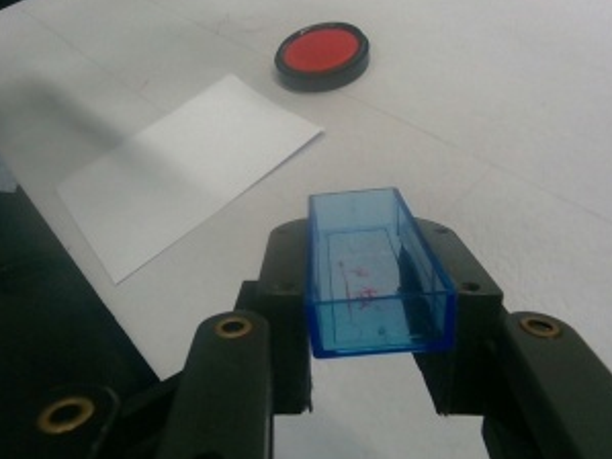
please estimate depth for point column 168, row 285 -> 9.3 inches
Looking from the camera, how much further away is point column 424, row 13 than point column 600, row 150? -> 4.5 inches
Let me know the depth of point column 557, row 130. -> 9.8 inches
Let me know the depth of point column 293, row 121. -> 11.7 inches
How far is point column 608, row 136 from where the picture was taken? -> 9.4 inches
